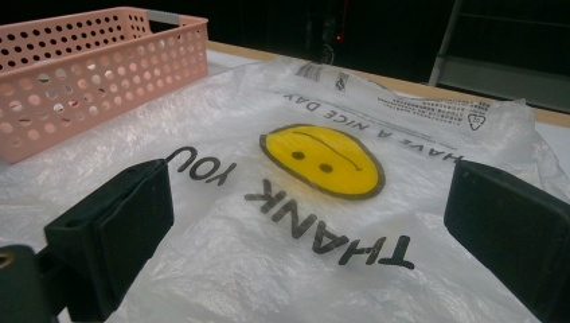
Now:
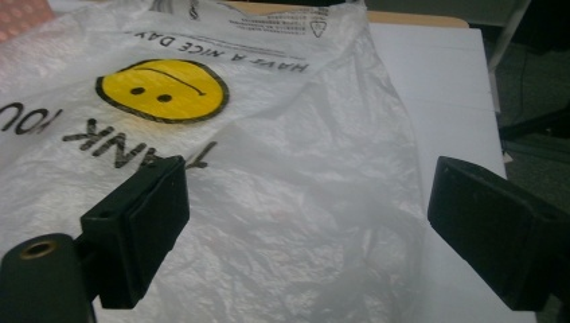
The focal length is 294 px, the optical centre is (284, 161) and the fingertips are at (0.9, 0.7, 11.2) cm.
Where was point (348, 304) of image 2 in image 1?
out of view
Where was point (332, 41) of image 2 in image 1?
[489, 136]
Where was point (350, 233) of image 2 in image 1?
out of view
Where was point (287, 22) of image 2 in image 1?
[442, 110]
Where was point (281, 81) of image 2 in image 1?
[437, 169]
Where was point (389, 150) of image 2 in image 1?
out of view
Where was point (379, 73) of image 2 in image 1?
[563, 185]
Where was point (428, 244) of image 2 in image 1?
out of view
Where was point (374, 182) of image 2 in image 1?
out of view
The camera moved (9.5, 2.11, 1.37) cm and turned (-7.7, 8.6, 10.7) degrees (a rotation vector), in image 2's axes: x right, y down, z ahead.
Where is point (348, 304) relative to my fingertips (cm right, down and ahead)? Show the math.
In image 1: out of view, so can't triangulate
Depth ~ 13.3 cm
Right of the camera = (x - centre x) * depth / focal length = (348 - 284) * 13.3 / 294 = 2.9 cm
Down from the camera = (y - centre y) * depth / focal length = (304 - 161) * 13.3 / 294 = 6.5 cm
From the fingertips = (right, down, depth) - fingertips = (2.9, 6.5, 13.3) - (0.9, 0.7, 11.2) = (2.0, 5.8, 2.1) cm
Is that point where the fingertips would close? no
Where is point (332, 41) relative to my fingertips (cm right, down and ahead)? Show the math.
In image 1: (489, 136)
Lens distortion: small
With the camera's turn undone = (489, 136) rotated by (7.7, -8.6, -10.7) degrees = (423, 68)
Shift in x = 423 - 332 = 91 px
Pixels from centre = 423 - 284 = 139 px
Depth = (focal length * move right - pixels from centre * move ahead) / shift = (294 * 9.5 - 139 * 1.37) / 91 = (2793 - 190.43) / 91 = 2602.57 / 91 = 28.6 cm
Right of the camera = (x - centre x) * depth / focal length = (332 - 284) * 28.6 / 294 = 4.7 cm
Down from the camera = (y - centre y) * depth / focal length = (41 - 161) * 28.6 / 294 = -11.7 cm
From the fingertips = (right, down, depth) - fingertips = (4.7, -11.7, 28.6) - (0.9, 0.7, 11.2) = (3.8, -12.4, 17.4) cm
Is that point where the fingertips would close? no
